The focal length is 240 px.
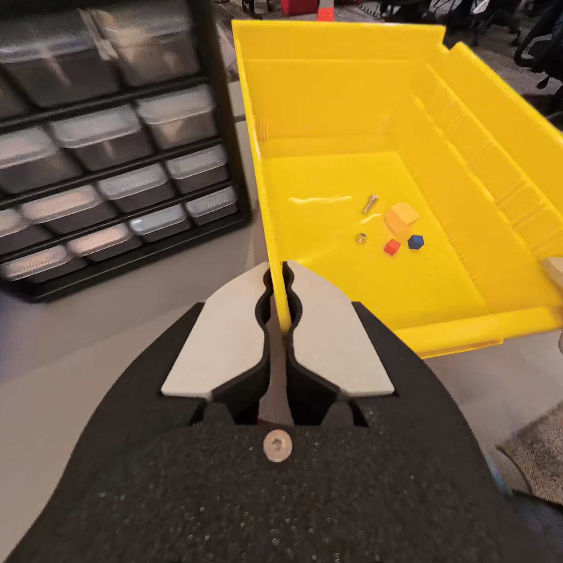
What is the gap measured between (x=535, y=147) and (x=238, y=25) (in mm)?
259

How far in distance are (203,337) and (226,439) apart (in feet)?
0.117

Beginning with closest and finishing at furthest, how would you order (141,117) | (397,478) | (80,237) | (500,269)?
(397,478), (141,117), (500,269), (80,237)

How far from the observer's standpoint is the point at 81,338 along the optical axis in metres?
0.244

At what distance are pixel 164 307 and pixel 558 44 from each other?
2092mm

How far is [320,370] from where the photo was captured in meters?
0.068

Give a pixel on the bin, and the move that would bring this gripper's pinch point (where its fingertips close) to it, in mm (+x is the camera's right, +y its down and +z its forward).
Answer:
[335,91], offset (61, -201, 119)

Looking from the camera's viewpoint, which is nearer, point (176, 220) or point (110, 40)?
point (110, 40)

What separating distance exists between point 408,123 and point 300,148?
0.420ft

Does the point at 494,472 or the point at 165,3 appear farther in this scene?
the point at 494,472

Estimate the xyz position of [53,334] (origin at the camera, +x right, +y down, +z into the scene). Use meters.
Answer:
(-0.239, 0.055, 0.247)

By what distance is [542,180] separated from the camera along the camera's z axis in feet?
0.558

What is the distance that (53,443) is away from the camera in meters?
0.198

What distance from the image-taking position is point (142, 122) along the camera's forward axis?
183 mm

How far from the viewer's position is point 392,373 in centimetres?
6.8

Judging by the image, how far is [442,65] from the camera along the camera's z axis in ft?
0.770

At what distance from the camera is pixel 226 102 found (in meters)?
0.192

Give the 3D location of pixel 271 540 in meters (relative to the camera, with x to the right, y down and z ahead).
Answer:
(-0.002, 0.041, 0.038)
